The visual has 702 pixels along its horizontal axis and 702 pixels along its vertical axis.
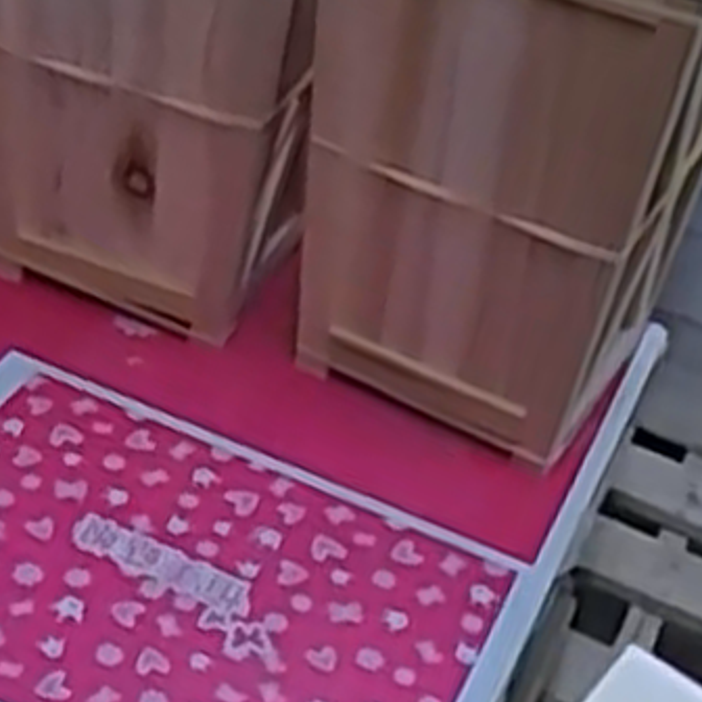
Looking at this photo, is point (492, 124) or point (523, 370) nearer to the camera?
point (492, 124)

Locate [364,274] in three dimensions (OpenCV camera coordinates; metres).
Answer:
(0.009, -0.055, 1.107)

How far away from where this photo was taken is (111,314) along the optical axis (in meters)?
1.19

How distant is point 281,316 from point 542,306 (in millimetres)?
253

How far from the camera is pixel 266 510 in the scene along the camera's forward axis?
1048mm

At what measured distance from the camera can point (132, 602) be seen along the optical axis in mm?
958

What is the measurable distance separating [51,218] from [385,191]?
0.27 metres

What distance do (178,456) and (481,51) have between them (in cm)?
35.1

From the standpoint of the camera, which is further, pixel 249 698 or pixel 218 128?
pixel 218 128

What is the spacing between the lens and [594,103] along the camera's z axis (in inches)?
36.92

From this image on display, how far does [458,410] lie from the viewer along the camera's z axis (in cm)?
112.6

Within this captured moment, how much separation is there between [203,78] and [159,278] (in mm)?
190

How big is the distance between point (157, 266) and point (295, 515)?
231mm

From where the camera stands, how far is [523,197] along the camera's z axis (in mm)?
988

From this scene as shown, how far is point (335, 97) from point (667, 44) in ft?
0.76

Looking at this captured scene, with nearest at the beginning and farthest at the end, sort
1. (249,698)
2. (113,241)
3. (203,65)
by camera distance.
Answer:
(249,698) → (203,65) → (113,241)

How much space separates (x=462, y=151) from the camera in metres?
0.99

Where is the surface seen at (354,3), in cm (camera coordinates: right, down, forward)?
(0.3, -22.4, 98.4)

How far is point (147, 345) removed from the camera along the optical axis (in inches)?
46.85

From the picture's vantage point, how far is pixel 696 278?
1.69 meters

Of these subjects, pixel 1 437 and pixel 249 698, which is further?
pixel 1 437

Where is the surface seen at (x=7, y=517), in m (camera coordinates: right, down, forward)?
(-0.226, 0.110, 1.004)

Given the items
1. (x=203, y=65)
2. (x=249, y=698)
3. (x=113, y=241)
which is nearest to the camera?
(x=249, y=698)
